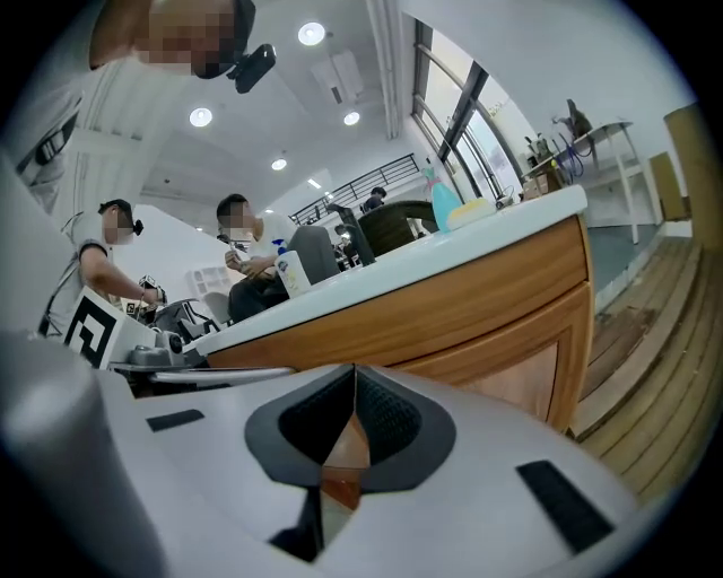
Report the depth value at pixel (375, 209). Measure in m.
Around 0.683 m.

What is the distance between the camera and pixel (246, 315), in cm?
That's 71.2 cm.

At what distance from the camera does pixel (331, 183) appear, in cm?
612.3 cm, roughly.

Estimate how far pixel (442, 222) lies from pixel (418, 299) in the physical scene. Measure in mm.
Around 342 mm.

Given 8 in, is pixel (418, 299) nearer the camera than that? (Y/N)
Y

